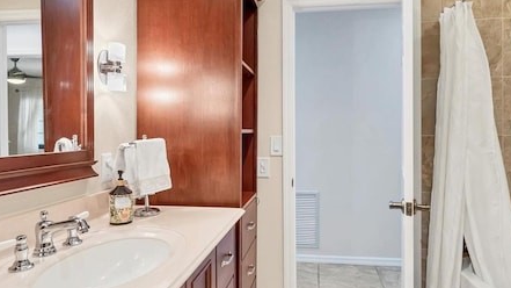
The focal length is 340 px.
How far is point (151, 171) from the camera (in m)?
1.51
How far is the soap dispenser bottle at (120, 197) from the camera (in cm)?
137.7
